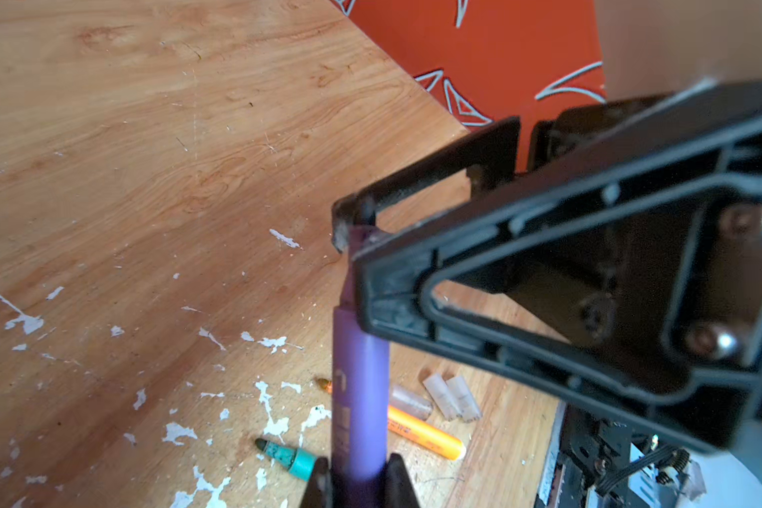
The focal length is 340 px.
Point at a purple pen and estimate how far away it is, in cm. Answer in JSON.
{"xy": [362, 352], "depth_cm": 8.0}
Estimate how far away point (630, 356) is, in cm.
7.4
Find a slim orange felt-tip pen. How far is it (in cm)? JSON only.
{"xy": [405, 425], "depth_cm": 24.9}
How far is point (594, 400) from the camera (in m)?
0.072
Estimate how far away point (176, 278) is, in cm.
24.6
